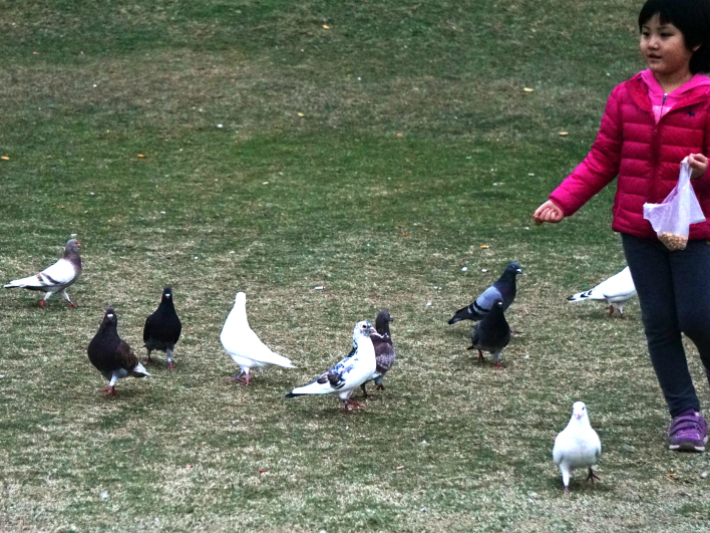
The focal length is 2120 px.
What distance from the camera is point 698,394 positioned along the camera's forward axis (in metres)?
10.8

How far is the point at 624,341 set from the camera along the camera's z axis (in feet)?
41.5

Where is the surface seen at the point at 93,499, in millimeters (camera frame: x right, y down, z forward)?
(-1034, 921, 8381)

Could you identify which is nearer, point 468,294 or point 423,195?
point 468,294

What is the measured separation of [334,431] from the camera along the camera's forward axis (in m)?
9.97

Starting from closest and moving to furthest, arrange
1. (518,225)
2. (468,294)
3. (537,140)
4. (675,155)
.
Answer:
1. (675,155)
2. (468,294)
3. (518,225)
4. (537,140)

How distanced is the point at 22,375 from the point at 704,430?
12.6ft

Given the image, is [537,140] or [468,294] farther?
[537,140]

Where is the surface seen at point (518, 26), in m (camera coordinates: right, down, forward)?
(2.12, -3.11, 27.47)

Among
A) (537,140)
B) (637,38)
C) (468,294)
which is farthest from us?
(637,38)

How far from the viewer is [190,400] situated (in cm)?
1075

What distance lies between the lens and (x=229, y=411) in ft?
34.2

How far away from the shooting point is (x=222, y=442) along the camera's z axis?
9.63 meters

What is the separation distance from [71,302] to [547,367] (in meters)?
3.56

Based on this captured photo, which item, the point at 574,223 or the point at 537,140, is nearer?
the point at 574,223

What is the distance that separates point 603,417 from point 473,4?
18.6m

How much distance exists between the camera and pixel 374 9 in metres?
27.9

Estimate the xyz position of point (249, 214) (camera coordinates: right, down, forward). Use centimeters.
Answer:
(-91, -45, 1822)

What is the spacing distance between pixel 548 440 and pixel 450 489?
1.16m

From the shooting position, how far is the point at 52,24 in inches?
1066

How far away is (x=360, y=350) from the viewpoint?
10.2 meters

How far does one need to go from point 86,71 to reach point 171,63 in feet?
3.49

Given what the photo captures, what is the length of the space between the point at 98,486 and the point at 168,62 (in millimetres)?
17218
